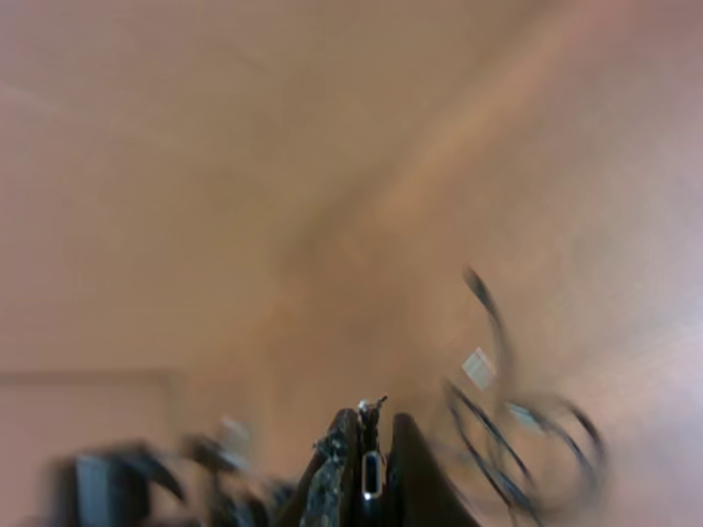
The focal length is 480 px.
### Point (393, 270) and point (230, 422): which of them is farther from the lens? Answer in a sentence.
My answer is point (230, 422).

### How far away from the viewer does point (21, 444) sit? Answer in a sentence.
The depth is 97.3 cm.

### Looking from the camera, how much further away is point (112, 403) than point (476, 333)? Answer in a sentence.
Point (112, 403) is farther by 54.3 cm.

